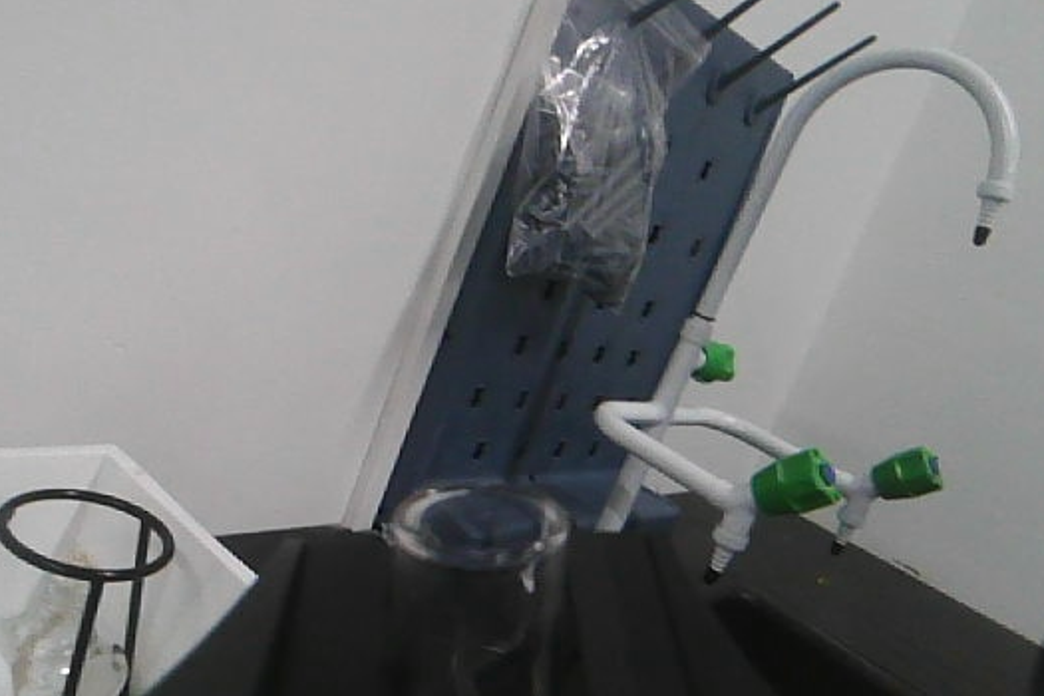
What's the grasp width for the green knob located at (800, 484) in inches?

2 inches

